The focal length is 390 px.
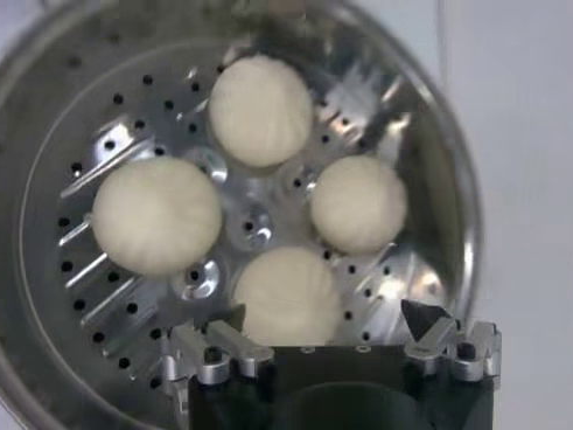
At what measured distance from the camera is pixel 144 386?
0.813 feet

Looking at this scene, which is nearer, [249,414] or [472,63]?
[249,414]

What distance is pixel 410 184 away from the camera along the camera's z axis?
0.969 ft

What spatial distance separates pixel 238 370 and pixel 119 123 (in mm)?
195

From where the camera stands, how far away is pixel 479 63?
1.617 ft

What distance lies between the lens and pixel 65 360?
234mm

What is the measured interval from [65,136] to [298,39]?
0.566 ft

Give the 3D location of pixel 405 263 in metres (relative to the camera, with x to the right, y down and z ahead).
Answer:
(0.096, 0.039, 0.304)

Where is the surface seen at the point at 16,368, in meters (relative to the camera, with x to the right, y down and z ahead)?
(-0.120, 0.068, 0.175)

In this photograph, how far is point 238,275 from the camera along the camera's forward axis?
276mm

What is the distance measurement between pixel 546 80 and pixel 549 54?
1.34 inches

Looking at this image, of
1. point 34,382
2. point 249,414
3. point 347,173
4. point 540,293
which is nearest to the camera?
point 249,414

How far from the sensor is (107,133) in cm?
26.5

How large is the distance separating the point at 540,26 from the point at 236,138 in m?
0.42

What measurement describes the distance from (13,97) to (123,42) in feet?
0.28

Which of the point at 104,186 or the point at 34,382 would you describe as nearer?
the point at 34,382

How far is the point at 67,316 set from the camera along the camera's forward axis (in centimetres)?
23.9

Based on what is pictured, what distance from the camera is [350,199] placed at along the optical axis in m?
0.26

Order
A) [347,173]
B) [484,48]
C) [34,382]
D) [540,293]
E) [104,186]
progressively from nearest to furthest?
[34,382] < [104,186] < [347,173] < [540,293] < [484,48]

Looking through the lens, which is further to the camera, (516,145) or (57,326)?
(516,145)

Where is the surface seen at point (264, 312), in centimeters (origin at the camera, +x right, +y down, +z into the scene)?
(-1.4, 6.4, 25.3)

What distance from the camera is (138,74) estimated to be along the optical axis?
273mm

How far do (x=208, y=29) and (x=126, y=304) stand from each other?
0.640 ft
